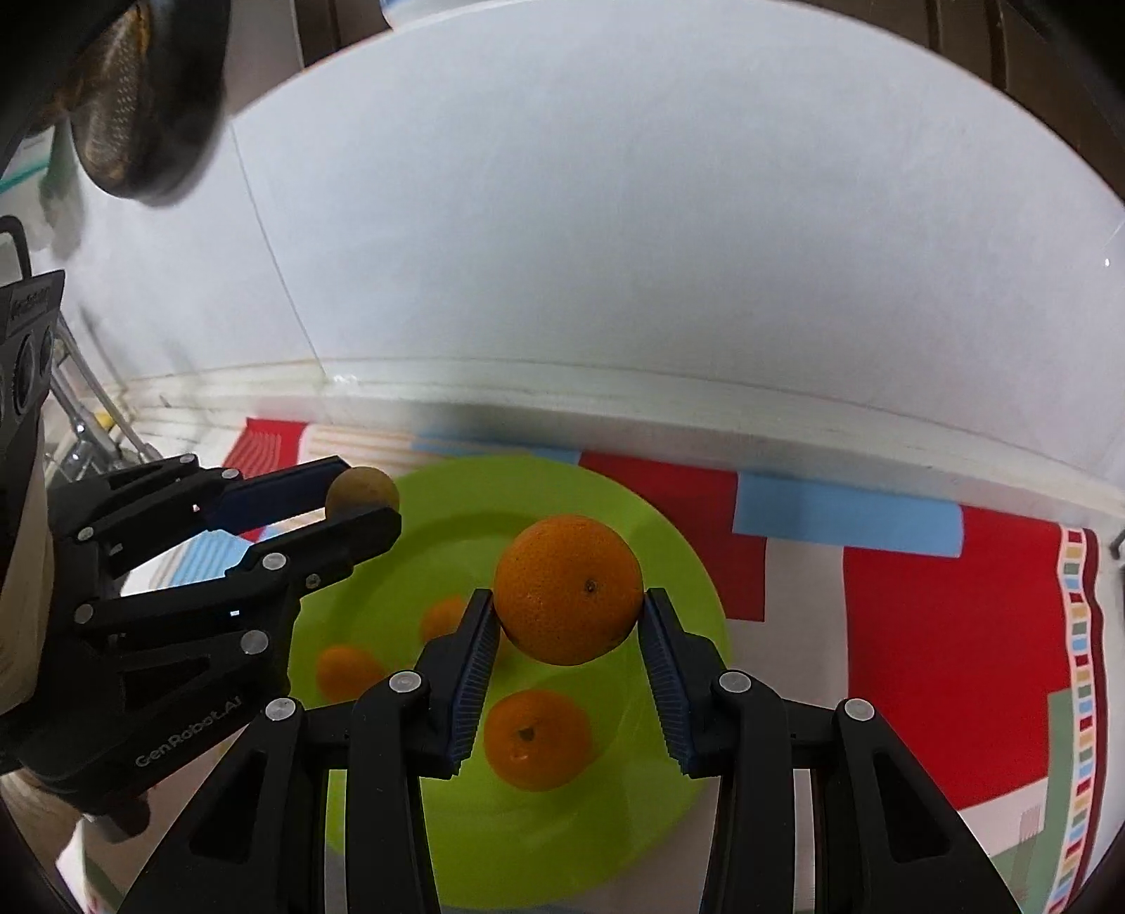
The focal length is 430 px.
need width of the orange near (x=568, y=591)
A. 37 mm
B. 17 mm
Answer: A
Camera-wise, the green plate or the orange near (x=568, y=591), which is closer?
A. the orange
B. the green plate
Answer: A
